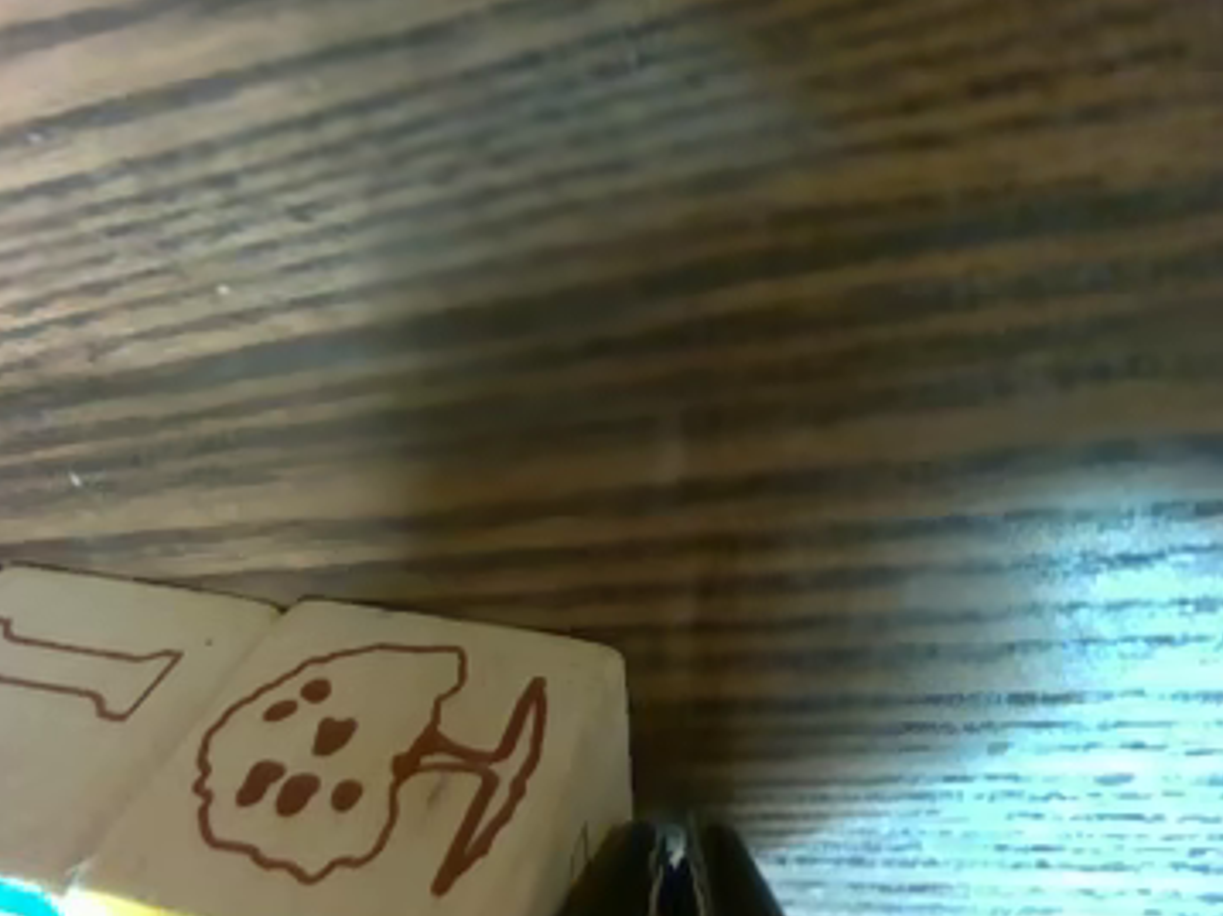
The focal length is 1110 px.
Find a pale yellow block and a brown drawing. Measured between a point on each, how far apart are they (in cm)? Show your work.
Pale yellow block: at (326, 880), depth ≈ 7.2 cm
Brown drawing: at (333, 736), depth ≈ 8.2 cm
Difference across the image ≈ 0.8 cm
Depth difference = 8.2 - 7.2 = 1.0 cm
Total distance = √(difference across the image² + depth difference²) = √(0.8² + 1.0²) = 1.3 cm
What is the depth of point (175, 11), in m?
0.069
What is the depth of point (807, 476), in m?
0.077
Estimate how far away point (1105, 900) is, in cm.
9.2
